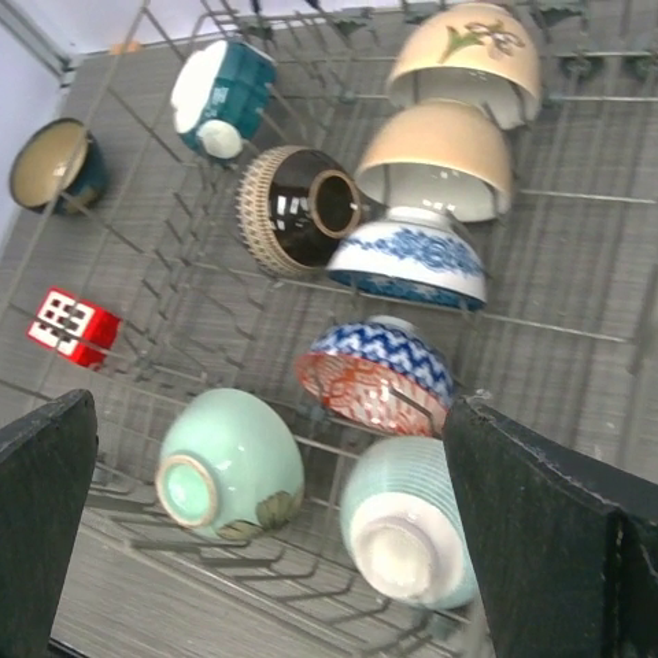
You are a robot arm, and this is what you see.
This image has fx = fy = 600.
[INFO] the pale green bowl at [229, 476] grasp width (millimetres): 104
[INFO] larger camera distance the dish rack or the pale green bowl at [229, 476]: dish rack
